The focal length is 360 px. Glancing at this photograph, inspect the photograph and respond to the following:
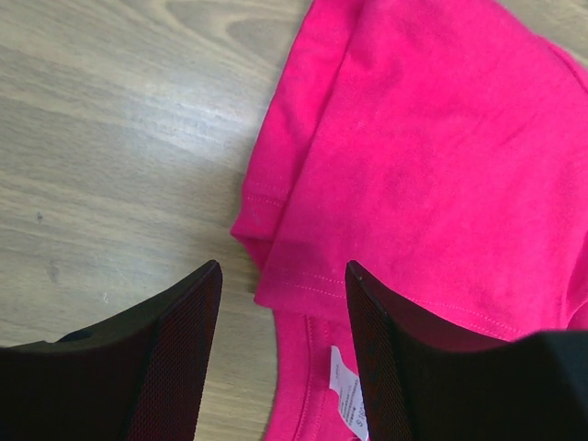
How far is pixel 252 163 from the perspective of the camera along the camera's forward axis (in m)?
0.168

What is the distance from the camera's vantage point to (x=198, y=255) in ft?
0.578

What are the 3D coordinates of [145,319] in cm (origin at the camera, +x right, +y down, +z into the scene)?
(-3.6, 2.3, 8.6)

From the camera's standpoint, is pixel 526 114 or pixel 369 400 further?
pixel 526 114

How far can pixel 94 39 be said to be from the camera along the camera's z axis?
15.4cm

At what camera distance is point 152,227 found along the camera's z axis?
0.171 m

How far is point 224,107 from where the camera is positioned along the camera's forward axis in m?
0.166

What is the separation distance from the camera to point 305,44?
164mm

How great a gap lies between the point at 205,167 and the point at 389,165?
3.46 inches

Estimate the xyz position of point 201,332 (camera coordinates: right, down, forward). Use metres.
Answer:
(-0.031, 0.035, 0.117)

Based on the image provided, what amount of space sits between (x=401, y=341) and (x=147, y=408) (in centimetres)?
5.6

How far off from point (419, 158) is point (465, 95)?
0.037 m

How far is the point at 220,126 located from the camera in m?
0.167

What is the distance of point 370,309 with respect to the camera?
0.323ft

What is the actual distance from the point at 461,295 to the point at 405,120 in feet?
0.314

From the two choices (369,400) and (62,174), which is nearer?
(369,400)

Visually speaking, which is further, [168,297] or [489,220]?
[489,220]
